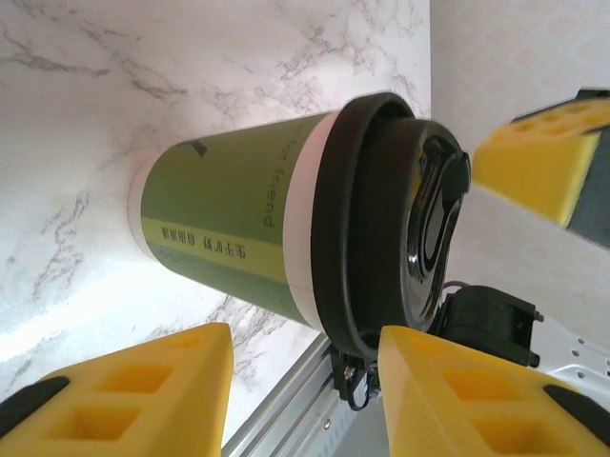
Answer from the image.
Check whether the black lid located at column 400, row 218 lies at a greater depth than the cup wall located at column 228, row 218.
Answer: No.
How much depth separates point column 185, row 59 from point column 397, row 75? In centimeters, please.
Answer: Around 24 cm.
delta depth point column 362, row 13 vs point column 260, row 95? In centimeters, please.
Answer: Around 10 cm.
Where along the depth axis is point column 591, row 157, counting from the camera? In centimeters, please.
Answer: Around 13 cm.
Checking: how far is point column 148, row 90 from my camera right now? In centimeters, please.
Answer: Around 17 cm.
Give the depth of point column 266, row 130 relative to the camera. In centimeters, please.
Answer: Around 13 cm.
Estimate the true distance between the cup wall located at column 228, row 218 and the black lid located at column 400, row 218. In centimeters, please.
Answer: Around 5 cm.
